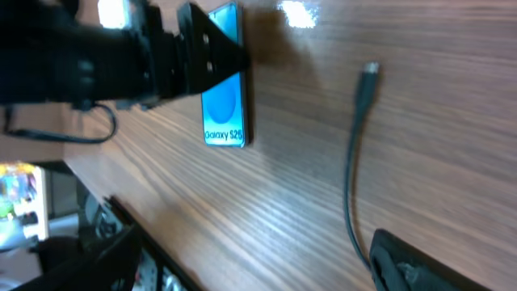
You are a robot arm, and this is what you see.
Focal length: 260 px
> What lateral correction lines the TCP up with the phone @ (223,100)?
Best guess: 3.6 cm left.
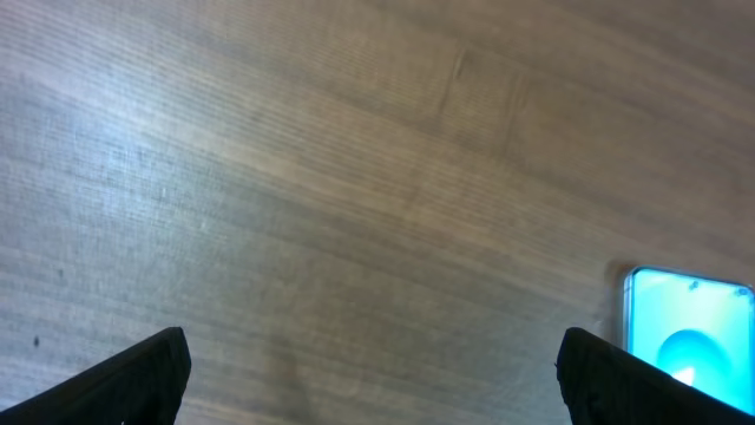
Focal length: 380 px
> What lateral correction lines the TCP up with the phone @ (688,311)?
Best guess: 14.7 cm right.
